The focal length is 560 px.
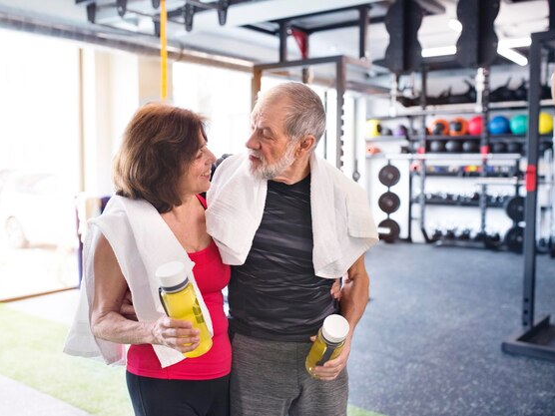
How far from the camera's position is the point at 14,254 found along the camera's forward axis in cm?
526

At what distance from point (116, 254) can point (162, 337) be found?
207 mm

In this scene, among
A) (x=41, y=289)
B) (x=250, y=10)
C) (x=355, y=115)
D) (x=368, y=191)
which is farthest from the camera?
(x=368, y=191)

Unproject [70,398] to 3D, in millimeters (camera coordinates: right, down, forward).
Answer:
(-1069, 984, 2893)

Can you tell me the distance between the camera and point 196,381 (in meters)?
1.22

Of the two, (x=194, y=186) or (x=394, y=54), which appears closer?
(x=194, y=186)

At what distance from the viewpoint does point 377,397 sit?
2.94m

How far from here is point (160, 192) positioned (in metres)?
1.19

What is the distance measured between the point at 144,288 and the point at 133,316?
0.08m

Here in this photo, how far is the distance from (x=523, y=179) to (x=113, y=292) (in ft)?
23.0

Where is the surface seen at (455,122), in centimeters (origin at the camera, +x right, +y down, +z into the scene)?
(261, -126, 820)

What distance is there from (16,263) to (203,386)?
4.61m

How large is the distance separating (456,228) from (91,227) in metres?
7.77

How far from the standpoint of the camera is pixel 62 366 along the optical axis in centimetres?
334

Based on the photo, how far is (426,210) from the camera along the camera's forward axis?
9070mm

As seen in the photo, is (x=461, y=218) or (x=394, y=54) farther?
(x=461, y=218)

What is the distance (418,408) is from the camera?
2.81 m

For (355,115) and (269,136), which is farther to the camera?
(355,115)

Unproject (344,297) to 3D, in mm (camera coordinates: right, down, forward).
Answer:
(180, 241, 1497)

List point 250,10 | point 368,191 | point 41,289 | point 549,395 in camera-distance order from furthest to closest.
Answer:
point 368,191 → point 41,289 → point 250,10 → point 549,395

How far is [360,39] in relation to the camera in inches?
190

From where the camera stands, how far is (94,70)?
557cm

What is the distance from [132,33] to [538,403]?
11.5 ft
